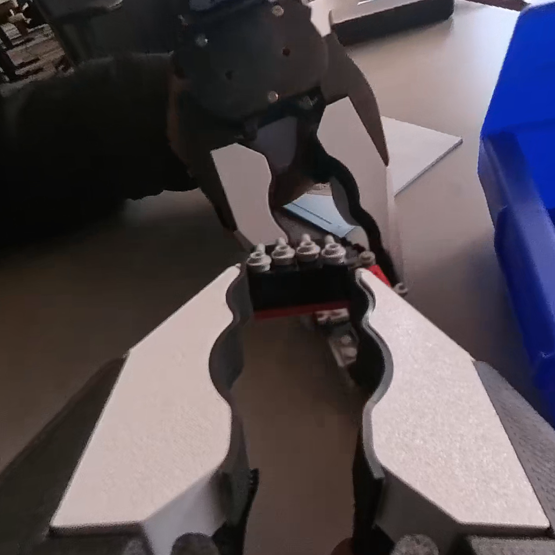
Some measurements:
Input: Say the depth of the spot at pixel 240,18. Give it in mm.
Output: About 224mm.
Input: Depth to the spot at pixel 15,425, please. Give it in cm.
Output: About 24.3cm.
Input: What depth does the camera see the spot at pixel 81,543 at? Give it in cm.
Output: About 5.9cm.
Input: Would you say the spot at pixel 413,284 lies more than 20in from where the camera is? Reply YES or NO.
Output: NO.
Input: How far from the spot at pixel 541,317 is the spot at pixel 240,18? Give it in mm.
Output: About 193mm.
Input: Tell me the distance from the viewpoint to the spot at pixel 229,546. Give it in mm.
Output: About 164mm.
